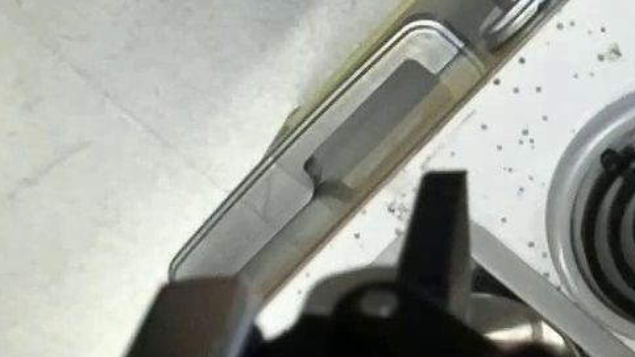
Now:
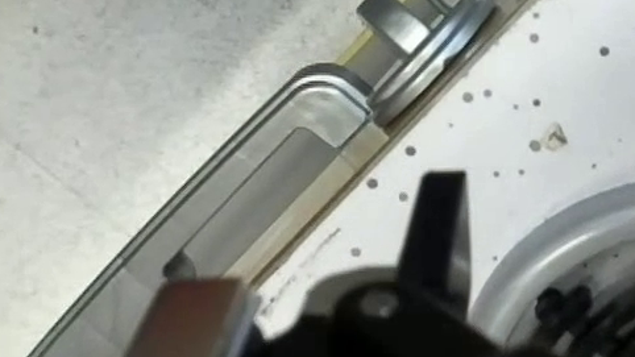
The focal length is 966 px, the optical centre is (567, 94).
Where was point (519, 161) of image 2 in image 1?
[590, 67]
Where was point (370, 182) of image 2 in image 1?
[494, 81]
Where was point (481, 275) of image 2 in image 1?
[562, 144]
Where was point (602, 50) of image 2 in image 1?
out of view
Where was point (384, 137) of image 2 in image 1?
[494, 56]
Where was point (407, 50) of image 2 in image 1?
out of view
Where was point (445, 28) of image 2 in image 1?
out of view
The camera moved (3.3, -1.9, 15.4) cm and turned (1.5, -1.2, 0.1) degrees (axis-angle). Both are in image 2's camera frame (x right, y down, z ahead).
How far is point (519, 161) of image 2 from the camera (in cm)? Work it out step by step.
Same point in image 1: (590, 67)
Lens distortion: small
Corrected for the turn = (590, 67) rotated by (-1.5, 1.2, -0.1) degrees = (610, 92)
Parallax in x = 610 - 519 = 91 px
Pixels from centre = 610 - 567 = 43 px
Depth = (focal length · move right - pixels from centre · move ahead) / parallax = (966 · 3.3 - 43 · 15.4) / 91 = (3187.8 - 662.2) / 91 = 2525.6 / 91 = 27.8 cm
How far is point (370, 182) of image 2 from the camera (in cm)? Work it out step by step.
Same point in image 1: (494, 81)
Lens distortion: small
Corrected for the turn = (494, 81) rotated by (-1.5, 1.2, -0.1) degrees = (514, 106)
Parallax in x = 514 - 370 = 144 px
Pixels from centre = 514 - 567 = -53 px
Depth = (focal length · move right - pixels from centre · move ahead) / parallax = (966 · 3.3 - (-53) · 15.4) / 144 = (3187.8 - (-816.2)) / 144 = 4004 / 144 = 27.8 cm
